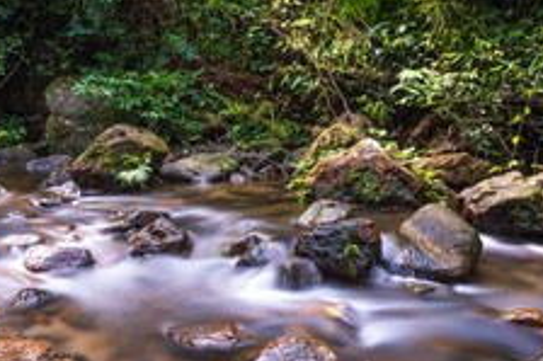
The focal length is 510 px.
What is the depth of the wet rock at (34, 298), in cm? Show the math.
Endpoints: (8, 306), (59, 297)
Real size ≈ 34.7 cm
Size in pixels = √((59 - 8)² + (306 - 297)²) = 52 px
Distance from the camera = focal length × real size / size in pixels = 510 × 34.7 / 52 = 340.3 cm
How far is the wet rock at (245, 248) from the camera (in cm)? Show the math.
Endpoints: (225, 253), (270, 253)
Real size ≈ 35.5 cm
Size in pixels = 270 - 225 = 45 px
Distance from the camera = focal length × real size / size in pixels = 510 × 35.5 / 45 = 402.3 cm
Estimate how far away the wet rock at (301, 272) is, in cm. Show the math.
Endpoints: (277, 274), (320, 274)
Real size ≈ 30.7 cm
Size in pixels = 320 - 277 = 43 px
Distance from the camera = focal length × real size / size in pixels = 510 × 30.7 / 43 = 364.1 cm
